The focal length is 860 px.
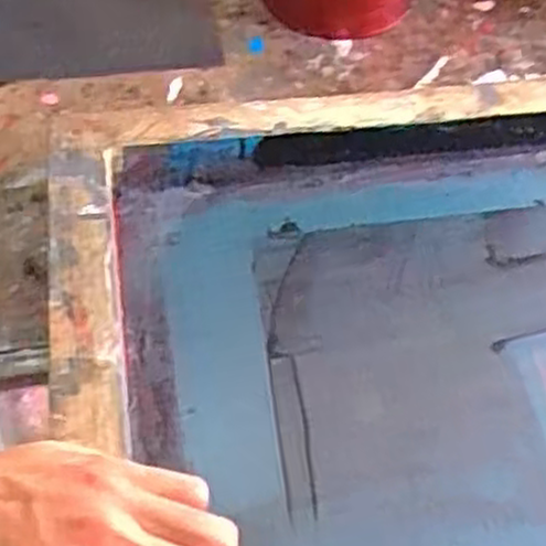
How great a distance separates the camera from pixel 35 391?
1.410ft

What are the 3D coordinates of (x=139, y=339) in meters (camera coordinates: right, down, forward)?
(-0.064, 0.031, 0.424)

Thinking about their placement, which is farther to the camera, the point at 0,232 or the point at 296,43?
the point at 296,43

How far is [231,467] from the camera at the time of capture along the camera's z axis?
0.393 metres

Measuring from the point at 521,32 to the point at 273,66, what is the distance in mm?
178

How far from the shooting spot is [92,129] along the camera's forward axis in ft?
1.477

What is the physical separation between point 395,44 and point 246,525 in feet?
1.063

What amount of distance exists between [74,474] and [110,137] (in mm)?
192

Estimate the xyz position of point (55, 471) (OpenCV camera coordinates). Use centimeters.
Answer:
(-7.8, 7.0, 32.2)

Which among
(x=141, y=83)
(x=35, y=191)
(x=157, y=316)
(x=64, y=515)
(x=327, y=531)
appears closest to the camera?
(x=64, y=515)

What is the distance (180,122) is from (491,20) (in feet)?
0.837

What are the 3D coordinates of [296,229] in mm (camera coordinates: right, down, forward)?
(13, -24, 468)

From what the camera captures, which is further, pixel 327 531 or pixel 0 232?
pixel 0 232

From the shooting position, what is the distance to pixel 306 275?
0.453 meters

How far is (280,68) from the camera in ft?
1.778

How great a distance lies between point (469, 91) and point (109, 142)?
206 mm

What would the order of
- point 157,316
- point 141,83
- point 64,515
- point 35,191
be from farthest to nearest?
point 141,83 → point 35,191 → point 157,316 → point 64,515

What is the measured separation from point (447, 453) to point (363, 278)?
99 mm

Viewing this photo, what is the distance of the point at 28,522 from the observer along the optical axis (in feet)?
0.993

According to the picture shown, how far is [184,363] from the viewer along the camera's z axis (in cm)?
42.0

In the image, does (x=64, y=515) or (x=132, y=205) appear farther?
(x=132, y=205)

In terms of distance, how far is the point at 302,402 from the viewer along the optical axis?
0.416 meters

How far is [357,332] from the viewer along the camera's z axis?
1.435ft
